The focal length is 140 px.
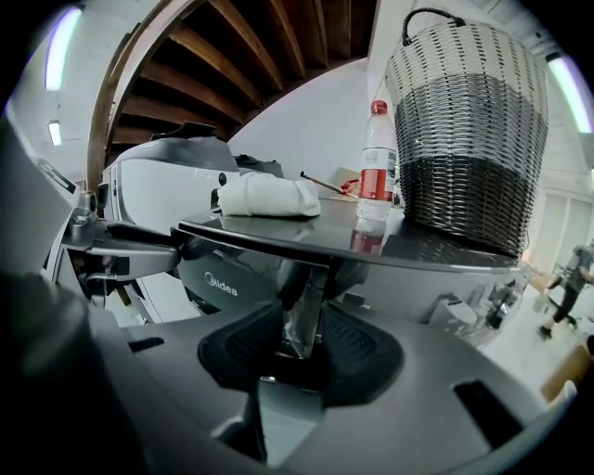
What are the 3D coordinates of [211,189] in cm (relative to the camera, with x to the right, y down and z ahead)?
(-32.9, -15.6, 44.0)

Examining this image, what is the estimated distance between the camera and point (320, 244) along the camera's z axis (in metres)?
0.11

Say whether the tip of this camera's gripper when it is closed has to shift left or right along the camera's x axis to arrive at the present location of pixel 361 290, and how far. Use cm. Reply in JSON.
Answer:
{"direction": "right", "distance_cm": 5.5}

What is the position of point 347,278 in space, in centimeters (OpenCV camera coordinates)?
(3.8, 3.8, 10.8)

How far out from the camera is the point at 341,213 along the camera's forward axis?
237mm

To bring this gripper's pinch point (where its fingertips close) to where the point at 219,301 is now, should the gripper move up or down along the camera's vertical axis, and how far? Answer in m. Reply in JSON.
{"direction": "down", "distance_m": 0.023}

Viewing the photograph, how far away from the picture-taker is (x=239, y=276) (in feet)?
0.40

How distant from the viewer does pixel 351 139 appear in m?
1.28

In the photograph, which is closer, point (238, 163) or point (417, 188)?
point (417, 188)

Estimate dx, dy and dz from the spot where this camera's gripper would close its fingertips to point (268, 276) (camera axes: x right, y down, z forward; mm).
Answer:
(-22, -15, 8)

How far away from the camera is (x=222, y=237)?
0.12 meters

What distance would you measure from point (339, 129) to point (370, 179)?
4.794 feet

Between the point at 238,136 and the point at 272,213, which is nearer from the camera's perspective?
the point at 272,213

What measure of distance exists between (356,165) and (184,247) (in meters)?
1.62

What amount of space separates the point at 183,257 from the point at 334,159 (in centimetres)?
156.6

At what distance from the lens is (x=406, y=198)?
270mm

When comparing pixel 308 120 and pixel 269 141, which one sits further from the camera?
pixel 269 141

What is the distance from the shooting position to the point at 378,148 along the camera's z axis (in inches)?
7.77

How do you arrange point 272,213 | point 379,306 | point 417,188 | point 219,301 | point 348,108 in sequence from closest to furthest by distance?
1. point 379,306
2. point 219,301
3. point 272,213
4. point 417,188
5. point 348,108

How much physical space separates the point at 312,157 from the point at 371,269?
154.1cm

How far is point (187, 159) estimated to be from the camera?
13.21 inches

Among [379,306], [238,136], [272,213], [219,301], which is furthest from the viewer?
[238,136]

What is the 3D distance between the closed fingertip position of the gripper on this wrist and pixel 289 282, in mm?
13

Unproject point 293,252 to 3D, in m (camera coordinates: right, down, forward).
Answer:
(-0.007, 0.017, 0.113)

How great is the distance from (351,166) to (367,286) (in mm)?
1571

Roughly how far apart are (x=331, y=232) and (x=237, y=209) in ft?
0.42

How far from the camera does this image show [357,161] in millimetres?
1359
